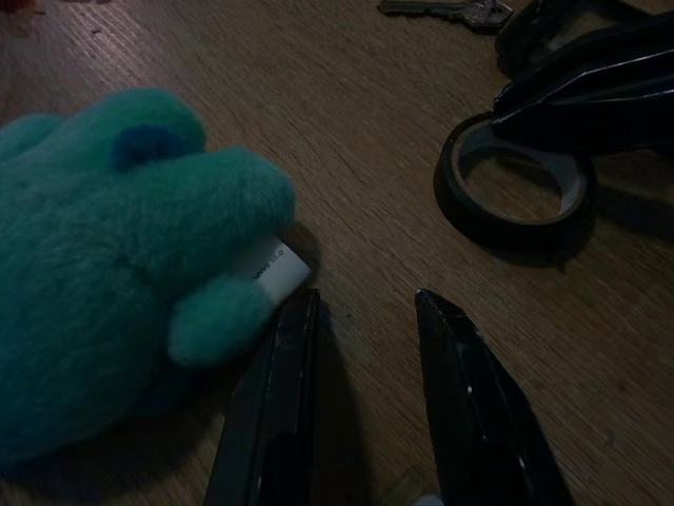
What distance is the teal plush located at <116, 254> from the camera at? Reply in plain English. The camera depth at the teal plush located at <116, 254> is 0.081 m.
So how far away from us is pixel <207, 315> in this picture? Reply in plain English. The camera sees pixel <207, 315> at a depth of 0.090 m.
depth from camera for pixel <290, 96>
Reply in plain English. The distance between the lens and pixel <290, 96> is 0.154 m.
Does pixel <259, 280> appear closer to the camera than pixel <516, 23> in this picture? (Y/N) Y
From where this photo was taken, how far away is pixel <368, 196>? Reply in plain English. Relative to the camera, pixel <368, 196> sits at a depth of 0.137 m.
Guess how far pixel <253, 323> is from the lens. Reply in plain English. The distance from the camera to pixel <253, 323> is 0.096 m.
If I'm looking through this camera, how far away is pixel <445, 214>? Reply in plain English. The distance between the lens and pixel <445, 214> is 0.134 m.
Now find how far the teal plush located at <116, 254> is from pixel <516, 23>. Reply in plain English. The distance from pixel <516, 23> to the teal plush located at <116, 254> is 0.167 m.
